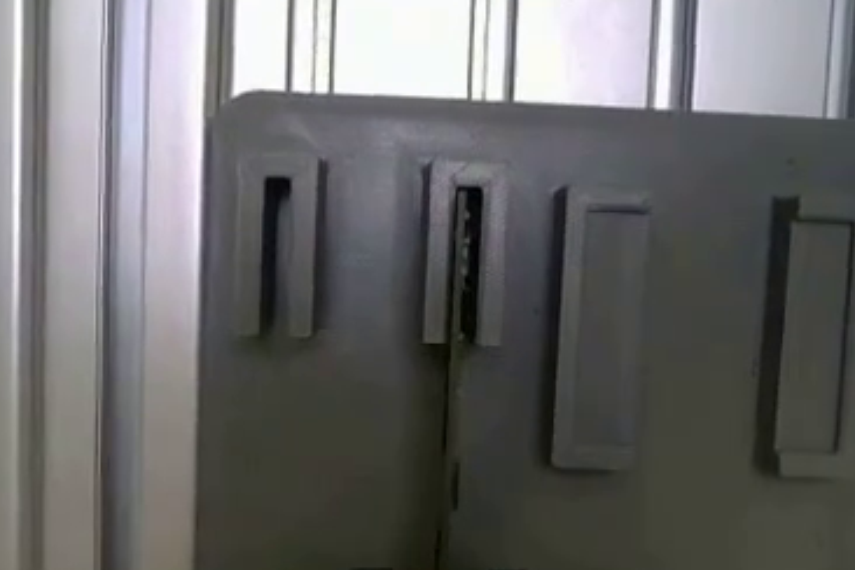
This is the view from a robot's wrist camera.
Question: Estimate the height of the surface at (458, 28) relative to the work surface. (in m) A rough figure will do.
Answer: roughly 0.00 m

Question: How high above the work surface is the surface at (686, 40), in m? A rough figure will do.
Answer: roughly 0.00 m

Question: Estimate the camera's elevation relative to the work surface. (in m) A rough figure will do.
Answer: roughly 0.20 m

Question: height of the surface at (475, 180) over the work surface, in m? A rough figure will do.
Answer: roughly 0.03 m

